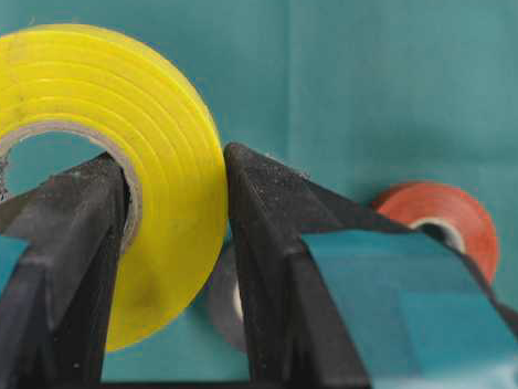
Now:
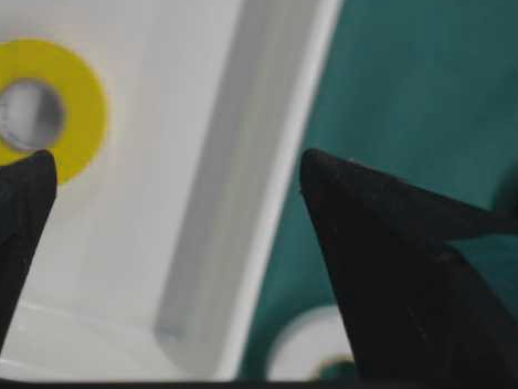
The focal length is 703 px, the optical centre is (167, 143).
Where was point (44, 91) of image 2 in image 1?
out of view
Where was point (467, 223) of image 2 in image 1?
on the gripper
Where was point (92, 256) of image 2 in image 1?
out of view
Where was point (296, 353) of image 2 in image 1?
out of view
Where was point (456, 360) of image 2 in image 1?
on the gripper
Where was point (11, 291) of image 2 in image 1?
on the gripper
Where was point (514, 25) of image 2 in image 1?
hidden
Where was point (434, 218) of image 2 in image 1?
on the gripper
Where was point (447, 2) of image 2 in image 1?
hidden
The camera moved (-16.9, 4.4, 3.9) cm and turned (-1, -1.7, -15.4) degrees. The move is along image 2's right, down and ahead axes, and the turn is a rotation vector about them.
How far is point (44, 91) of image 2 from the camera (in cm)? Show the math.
Match in image 1: out of view, so can't triangulate
Depth by eye: about 34.3 cm
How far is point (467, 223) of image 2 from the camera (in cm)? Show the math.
Match in image 1: it moves with the camera, so can't triangulate
Depth by eye: about 10.7 cm
